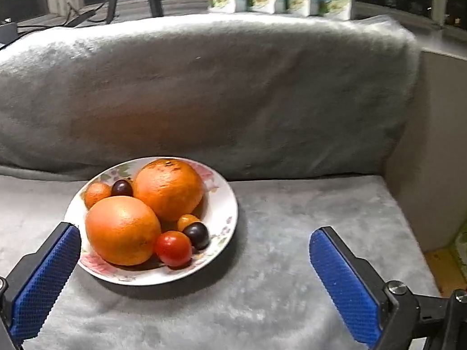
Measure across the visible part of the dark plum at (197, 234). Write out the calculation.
Actual size ≈ 2.5 cm
Edges: (190, 224), (207, 246)
Size in the image = sqrt((207 - 190)^2 + (246 - 224)^2) = 28 px
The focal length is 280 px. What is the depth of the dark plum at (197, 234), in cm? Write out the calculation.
Distance = focal length * actual size / size in the image = 280 * 2.5 / 28 = 25.0 cm
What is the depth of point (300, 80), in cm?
27.1
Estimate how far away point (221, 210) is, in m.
0.274
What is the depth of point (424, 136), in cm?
29.6
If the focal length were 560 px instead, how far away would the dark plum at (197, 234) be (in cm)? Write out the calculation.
Distance = focal length * actual size / size in the image = 560 * 2.5 / 28 = 50.0 cm
